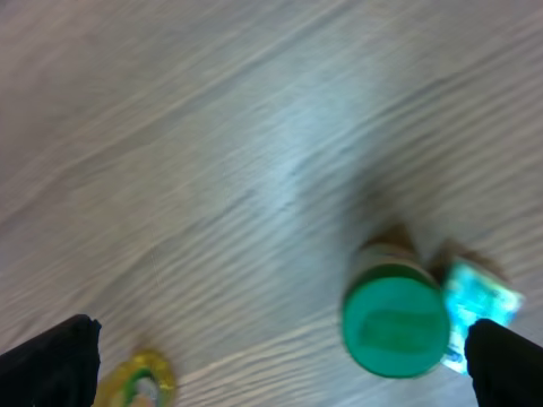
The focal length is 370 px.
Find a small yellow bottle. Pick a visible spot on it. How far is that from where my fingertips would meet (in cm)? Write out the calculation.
Where the fingertips would meet: pixel (291, 337), depth ≈ 9.5 cm
Small yellow bottle: pixel (138, 386), depth ≈ 31.3 cm
Forward = object depth − fingertip depth = 31.3 − 9.5 = 21.8 cm
Right of the fingertips ≈ -13.2 cm
Down from the fingertips ≈ 12.3 cm
Straight-line distance = √(forward² + right² + down²) = √(21.8² + (-13.2)² + 12.3²) = 28.3 cm
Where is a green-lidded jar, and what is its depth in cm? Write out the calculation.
Position in the image: (394, 306)
Edges: (344, 306), (447, 317)
Apparent span = √((447 − 344)² + (317 − 306)²) = 104 px
Actual span ≈ 5.9 cm
Distance from the camera = focal length × actual span ÷ apparent span = 370 × 5.9 ÷ 104 = 21.0 cm
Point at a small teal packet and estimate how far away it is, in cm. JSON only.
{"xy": [480, 297], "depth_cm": 26.0}
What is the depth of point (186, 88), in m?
0.300
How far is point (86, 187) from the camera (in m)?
0.328
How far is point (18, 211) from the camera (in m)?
0.344
